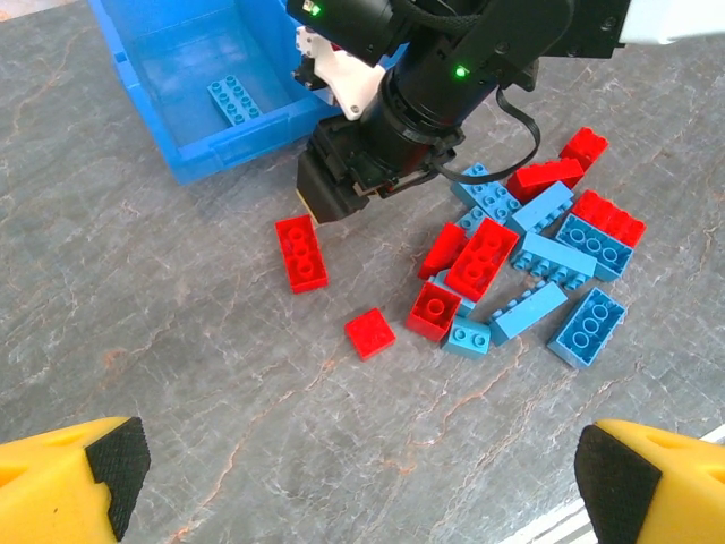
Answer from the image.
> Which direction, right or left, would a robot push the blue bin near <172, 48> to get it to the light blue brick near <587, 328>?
Right
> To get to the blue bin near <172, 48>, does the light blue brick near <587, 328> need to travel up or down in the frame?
Up
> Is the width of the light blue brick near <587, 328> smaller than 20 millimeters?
No
